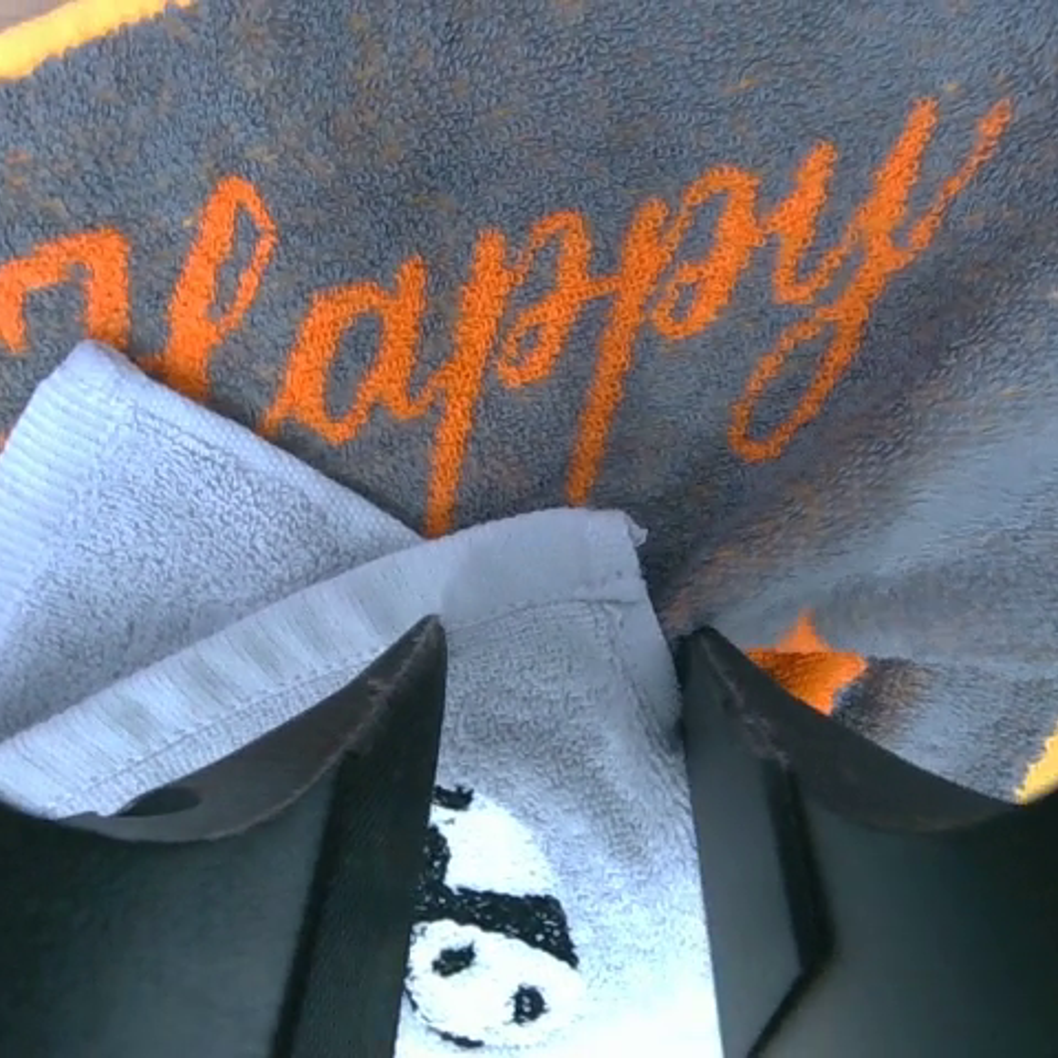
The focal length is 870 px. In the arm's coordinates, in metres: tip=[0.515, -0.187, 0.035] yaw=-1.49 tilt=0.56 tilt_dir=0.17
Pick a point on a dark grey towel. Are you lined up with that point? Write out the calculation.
Dark grey towel: at (807, 155)
Spot straight below the gripper: (568, 639)
Offset right in the picture: about 0.035 m
Offset up in the picture: about 0.078 m
Picture right, in the arm's axes = (cos(yaw), sin(yaw)) = (cos(-1.49), sin(-1.49)) = (0.081, -0.997)
Picture up, in the arm's axes = (-sin(yaw), cos(yaw)) = (0.997, 0.081)
Move = offset right * picture right + offset up * picture up = 0.035 * (0.081, -0.997) + 0.078 * (0.997, 0.081) = (0.081, -0.029) m
New position = tip + move = (0.515, -0.187) + (0.081, -0.029) = (0.596, -0.216) m
Distance to move = sqrt(0.081^2 + (-0.029)^2) = 0.086 m
Lined up (within 0.02 m)? 0.086 >= 0.02, so no
